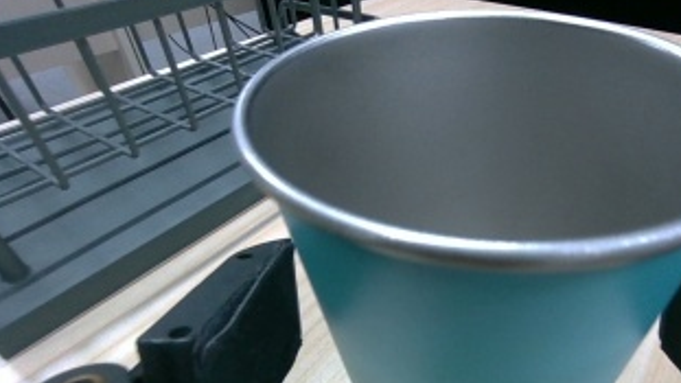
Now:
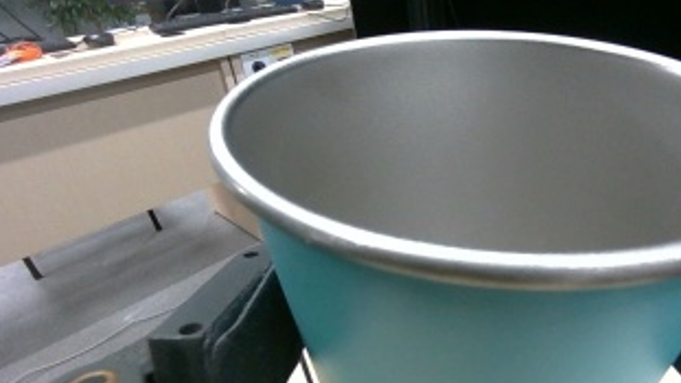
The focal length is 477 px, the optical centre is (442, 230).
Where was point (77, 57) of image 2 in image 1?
out of view
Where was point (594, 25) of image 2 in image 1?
out of view
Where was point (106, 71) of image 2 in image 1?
out of view
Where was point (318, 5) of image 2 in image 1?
out of view
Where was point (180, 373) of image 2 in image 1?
on the gripper
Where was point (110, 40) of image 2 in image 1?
out of view
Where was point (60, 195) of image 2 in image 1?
out of view
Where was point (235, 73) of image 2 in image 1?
out of view
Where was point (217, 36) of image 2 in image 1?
out of view
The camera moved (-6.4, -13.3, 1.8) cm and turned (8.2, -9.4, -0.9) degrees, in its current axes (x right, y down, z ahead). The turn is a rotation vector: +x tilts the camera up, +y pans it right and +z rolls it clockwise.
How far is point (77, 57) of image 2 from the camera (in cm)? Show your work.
Match in image 1: out of view, so can't triangulate
Estimated depth ≈ 117.0 cm
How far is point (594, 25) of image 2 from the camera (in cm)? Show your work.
Match in image 1: out of view, so can't triangulate
Estimated depth ≈ 98.7 cm
